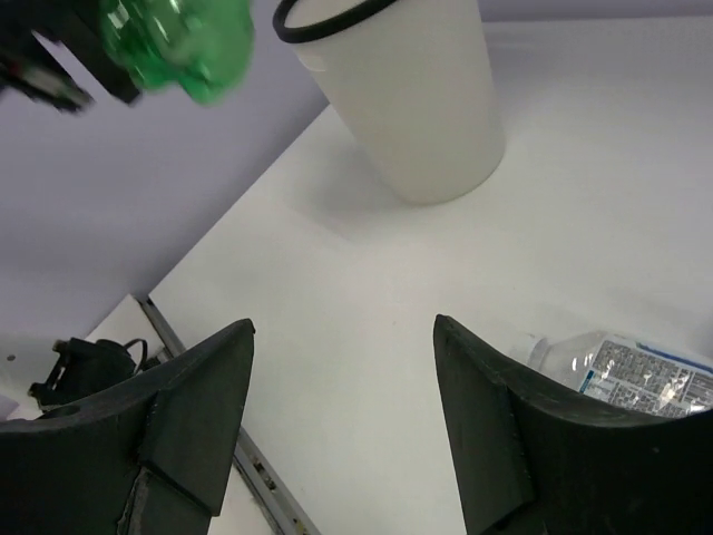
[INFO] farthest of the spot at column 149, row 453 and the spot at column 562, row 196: spot at column 562, row 196
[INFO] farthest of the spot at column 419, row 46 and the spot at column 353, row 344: spot at column 353, row 344
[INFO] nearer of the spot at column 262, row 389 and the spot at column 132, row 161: spot at column 262, row 389
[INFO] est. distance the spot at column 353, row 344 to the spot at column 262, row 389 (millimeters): 120
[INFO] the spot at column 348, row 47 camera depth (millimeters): 367
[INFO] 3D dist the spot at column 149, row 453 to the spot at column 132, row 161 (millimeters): 702
